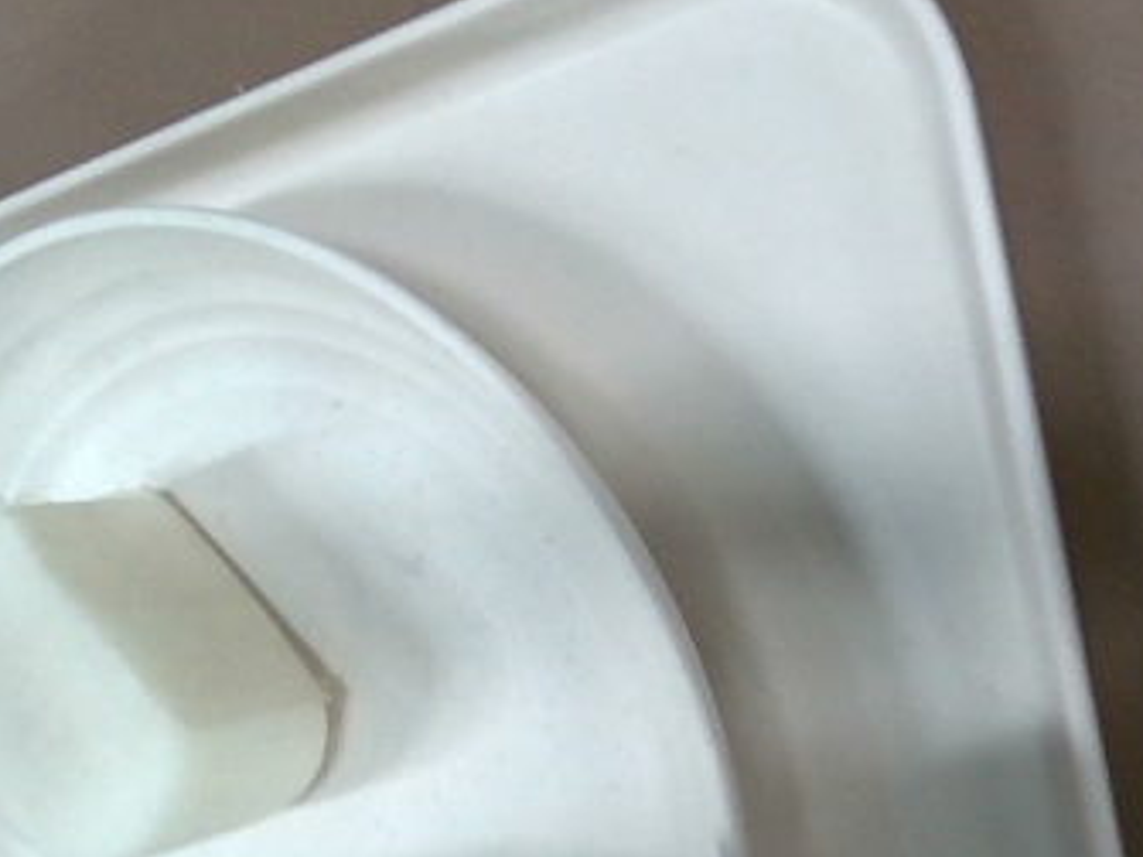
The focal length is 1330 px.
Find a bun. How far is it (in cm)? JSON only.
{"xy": [145, 674], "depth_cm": 20.5}
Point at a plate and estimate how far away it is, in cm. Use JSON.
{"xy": [520, 534], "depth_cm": 20.7}
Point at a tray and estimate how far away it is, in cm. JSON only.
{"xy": [933, 329], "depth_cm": 17.6}
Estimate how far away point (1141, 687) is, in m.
0.175
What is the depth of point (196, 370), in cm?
22.9
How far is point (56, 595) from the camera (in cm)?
20.7
